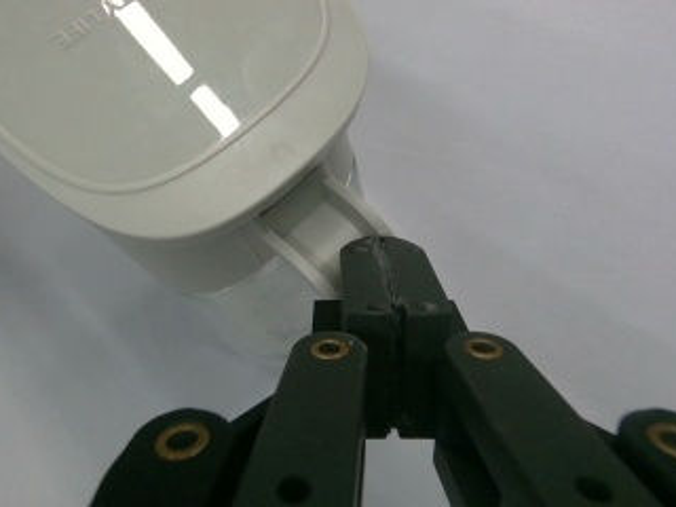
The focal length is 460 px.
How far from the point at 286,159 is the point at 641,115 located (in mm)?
195

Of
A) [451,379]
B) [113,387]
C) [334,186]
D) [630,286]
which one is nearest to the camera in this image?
[451,379]

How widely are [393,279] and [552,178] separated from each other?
143 mm

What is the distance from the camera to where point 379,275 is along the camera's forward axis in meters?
0.091

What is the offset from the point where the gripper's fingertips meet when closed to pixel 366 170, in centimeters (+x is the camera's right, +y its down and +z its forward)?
(0.4, -4.9, 11.1)

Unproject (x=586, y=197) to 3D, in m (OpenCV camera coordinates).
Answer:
(0.105, -0.024, 0.192)

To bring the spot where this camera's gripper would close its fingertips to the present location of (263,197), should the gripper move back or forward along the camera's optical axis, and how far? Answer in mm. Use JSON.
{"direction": "back", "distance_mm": 26}

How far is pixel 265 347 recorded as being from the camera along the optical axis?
0.173 meters

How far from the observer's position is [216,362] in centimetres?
19.0

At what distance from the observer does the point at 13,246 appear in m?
0.245

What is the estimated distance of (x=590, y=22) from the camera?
9.52 inches

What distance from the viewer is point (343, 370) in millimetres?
68

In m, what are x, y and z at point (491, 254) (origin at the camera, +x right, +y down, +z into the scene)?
(0.063, 0.000, 0.189)

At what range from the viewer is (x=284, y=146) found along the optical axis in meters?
0.087

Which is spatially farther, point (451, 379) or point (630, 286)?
point (630, 286)

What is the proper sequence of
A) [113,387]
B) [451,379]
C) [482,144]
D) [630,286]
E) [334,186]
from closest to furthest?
[451,379] → [334,186] → [630,286] → [113,387] → [482,144]

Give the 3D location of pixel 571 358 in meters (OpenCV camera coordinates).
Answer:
(0.084, 0.038, 0.163)

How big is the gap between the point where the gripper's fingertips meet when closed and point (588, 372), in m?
0.097

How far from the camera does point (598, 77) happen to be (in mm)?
222

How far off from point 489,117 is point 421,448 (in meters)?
0.157

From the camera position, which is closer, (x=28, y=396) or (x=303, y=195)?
(x=303, y=195)

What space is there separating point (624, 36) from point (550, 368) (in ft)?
0.595

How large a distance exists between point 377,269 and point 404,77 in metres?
0.187

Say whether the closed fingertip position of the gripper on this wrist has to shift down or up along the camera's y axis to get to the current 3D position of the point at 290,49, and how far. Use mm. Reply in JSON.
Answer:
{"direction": "up", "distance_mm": 50}

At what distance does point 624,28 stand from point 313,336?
0.255 m

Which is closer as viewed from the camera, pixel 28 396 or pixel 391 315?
pixel 391 315

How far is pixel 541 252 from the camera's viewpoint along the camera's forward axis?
0.606ft
